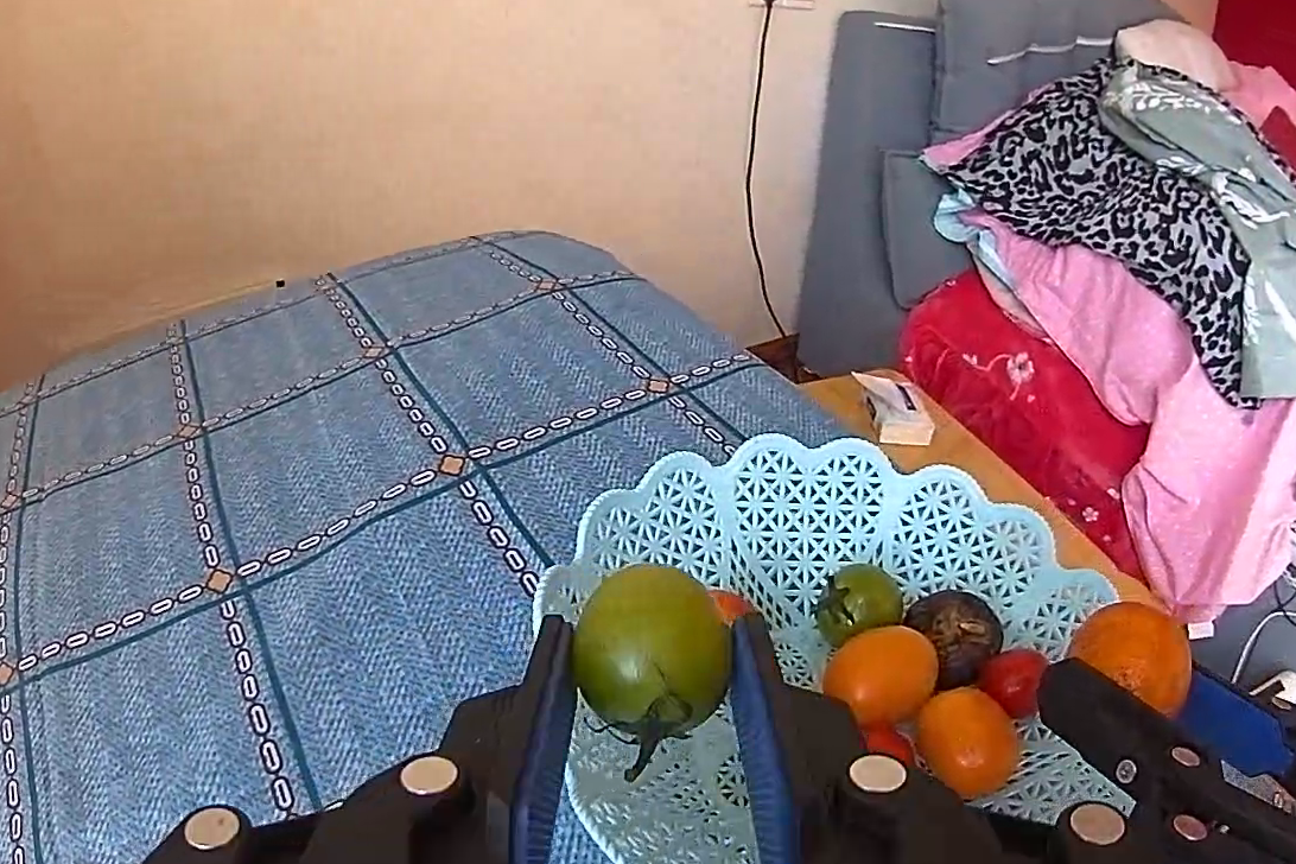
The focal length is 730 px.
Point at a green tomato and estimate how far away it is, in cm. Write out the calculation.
Position in the image: (861, 596)
Edges: (814, 616), (897, 584)
Size in the image = √((897 - 814)² + (616 - 584)²) = 89 px
True size ≈ 3.4 cm
Distance = focal length · true size / size in the image = 730 · 3.4 / 89 = 27.9 cm
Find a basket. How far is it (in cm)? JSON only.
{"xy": [762, 526], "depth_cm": 29.7}
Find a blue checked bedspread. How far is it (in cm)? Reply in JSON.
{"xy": [234, 553], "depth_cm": 30.0}
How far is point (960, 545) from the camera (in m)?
0.29
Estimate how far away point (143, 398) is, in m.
0.39
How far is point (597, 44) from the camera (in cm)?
110.7
